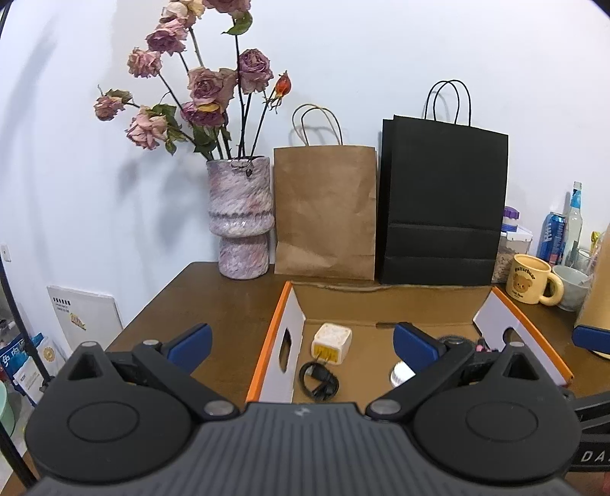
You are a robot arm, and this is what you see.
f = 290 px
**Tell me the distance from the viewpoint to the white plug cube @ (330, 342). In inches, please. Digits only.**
13.2

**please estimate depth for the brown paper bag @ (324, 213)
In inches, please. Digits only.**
21.9

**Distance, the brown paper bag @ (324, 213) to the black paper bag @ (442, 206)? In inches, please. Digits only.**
9.1

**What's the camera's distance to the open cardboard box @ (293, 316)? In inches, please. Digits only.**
14.7

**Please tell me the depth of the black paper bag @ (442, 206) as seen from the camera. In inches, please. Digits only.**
19.1

